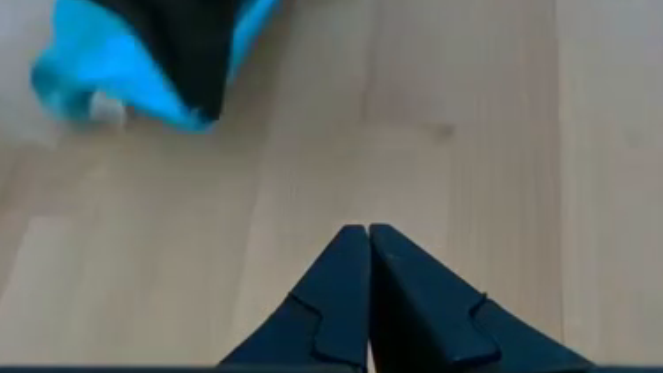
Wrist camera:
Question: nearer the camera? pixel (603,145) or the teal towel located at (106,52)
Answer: pixel (603,145)

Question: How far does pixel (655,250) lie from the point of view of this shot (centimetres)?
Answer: 23.0 centimetres

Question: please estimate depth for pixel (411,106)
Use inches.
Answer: 11.3 inches

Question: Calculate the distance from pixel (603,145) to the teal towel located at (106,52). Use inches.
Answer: 10.0 inches

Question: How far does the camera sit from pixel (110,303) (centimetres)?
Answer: 28.6 centimetres

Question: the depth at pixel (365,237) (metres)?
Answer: 0.101 metres

